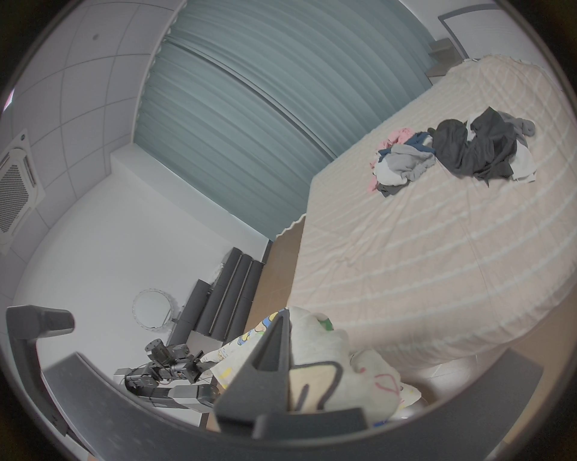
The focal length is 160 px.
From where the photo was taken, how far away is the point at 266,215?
7.546 feet

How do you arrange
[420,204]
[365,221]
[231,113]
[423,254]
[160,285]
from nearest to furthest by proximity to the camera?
[423,254]
[420,204]
[365,221]
[231,113]
[160,285]

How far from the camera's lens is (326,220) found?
0.886 m

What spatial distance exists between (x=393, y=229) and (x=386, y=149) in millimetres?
394

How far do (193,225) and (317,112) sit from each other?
6.731 feet

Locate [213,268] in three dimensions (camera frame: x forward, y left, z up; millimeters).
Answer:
(2064, 1075, -538)

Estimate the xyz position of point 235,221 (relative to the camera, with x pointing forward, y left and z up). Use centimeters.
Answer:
(234.1, 81.4, 14.2)

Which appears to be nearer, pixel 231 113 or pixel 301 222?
pixel 231 113

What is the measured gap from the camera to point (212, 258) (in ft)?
6.936

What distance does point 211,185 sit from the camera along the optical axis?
2.012m

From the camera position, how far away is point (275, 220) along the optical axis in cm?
235.3

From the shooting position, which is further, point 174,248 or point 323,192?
point 174,248

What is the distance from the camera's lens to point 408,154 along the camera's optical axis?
488 millimetres

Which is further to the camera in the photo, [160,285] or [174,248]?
[174,248]

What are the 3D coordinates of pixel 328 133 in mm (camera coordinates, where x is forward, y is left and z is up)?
(1377, -397, 975)

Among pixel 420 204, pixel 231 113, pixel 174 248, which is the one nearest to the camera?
pixel 420 204

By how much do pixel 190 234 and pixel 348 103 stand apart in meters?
2.505

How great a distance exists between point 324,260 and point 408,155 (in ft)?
1.902

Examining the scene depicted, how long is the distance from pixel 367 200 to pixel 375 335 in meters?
0.567

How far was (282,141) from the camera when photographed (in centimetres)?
152.3

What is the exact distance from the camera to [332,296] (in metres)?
0.529

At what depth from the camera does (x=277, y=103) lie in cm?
123.0

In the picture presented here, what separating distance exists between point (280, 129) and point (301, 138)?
235mm
